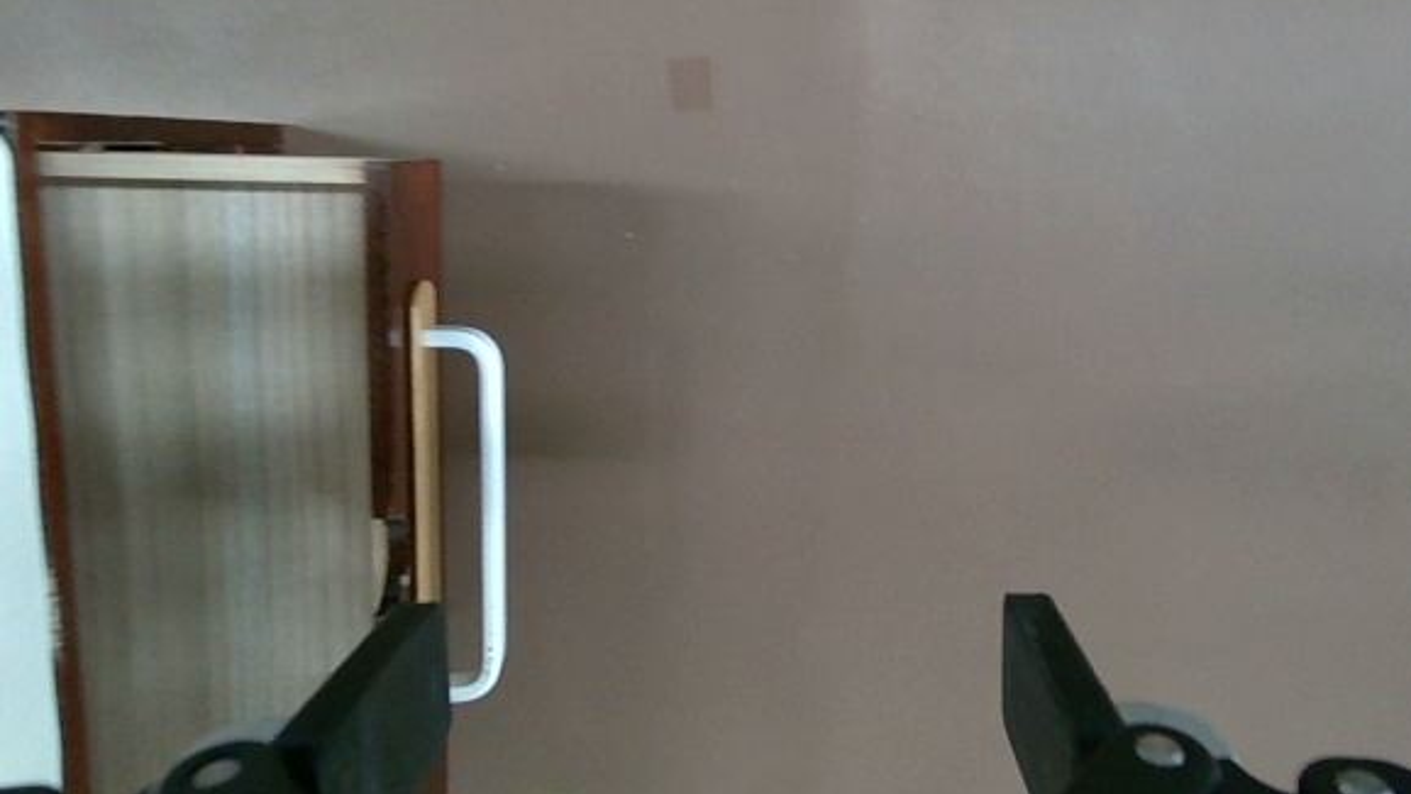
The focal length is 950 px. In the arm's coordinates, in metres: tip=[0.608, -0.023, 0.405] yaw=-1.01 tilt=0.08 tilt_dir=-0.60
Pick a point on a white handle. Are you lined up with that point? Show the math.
White handle: pixel (465, 338)
Spot straight below the gripper: (713, 264)
Gap right in the image ≈ -0.106 m
Gap up in the image ≈ -0.009 m
Image right, in the arm's axes = (cos(yaw), sin(yaw)) = (cos(-1.01), sin(-1.01)) = (0.532, -0.847)
Image up, in the arm's axes = (-sin(yaw), cos(yaw)) = (0.847, 0.532)
Move = gap right · image right + gap up · image up = -0.106 · (0.532, -0.847) + (-0.009) · (0.847, 0.532) = (-0.064, 0.085) m
Target = tip + move = (0.608, -0.023) + (-0.064, 0.085) = (0.544, 0.062) m
Distance to move = √((-0.064)² + 0.085²) = 0.106 m
Lined up (within 0.02 m)? 0.106 ≥ 0.02, so no
